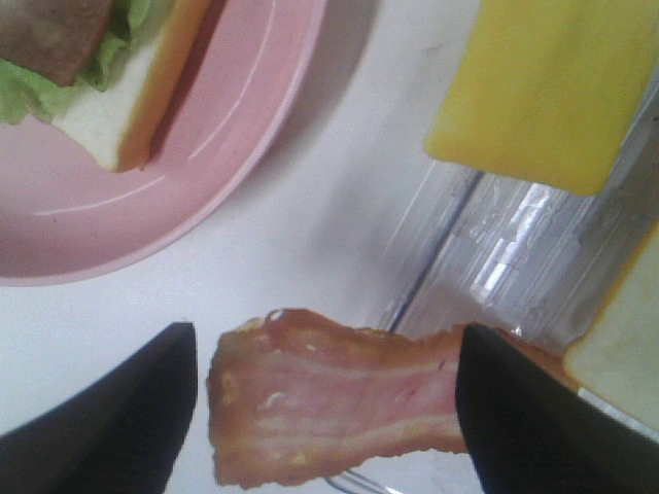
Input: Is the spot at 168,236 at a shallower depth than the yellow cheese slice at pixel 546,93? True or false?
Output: false
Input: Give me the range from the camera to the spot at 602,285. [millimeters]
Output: 166 mm
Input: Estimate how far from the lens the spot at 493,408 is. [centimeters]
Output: 10.0 cm
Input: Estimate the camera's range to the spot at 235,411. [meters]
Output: 0.117 m
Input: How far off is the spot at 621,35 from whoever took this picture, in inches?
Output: 5.2 in
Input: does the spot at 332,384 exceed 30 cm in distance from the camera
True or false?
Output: false
